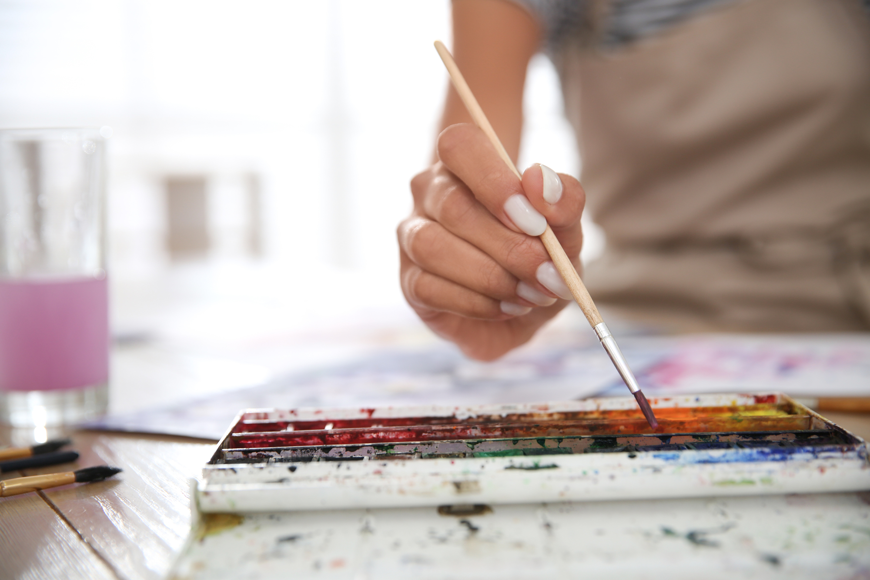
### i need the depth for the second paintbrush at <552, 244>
33.0 centimeters

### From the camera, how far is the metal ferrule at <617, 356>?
31.4 centimeters

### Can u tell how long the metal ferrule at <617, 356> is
2.8 centimeters

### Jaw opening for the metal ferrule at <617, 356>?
0.5 centimeters

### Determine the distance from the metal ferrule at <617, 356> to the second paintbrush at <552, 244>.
4.8 centimeters

